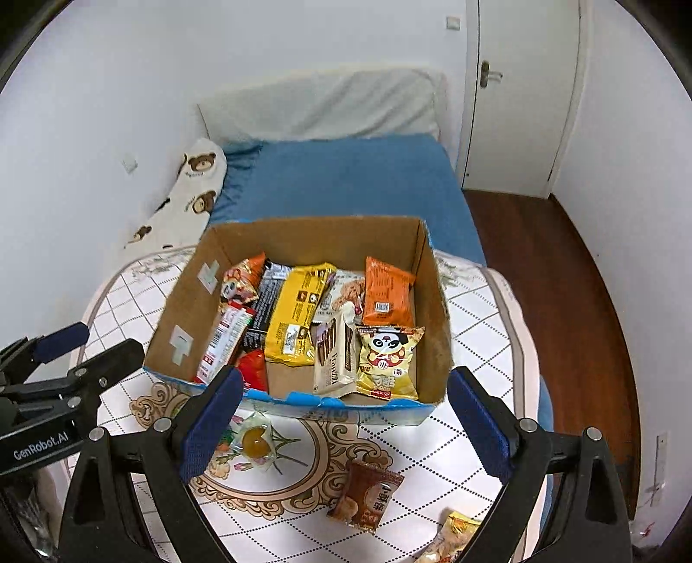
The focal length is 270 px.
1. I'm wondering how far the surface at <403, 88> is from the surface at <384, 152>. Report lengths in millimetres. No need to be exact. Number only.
411
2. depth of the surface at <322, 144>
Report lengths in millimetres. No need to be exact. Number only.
1338
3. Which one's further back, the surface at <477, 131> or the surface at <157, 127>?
surface at <477, 131>
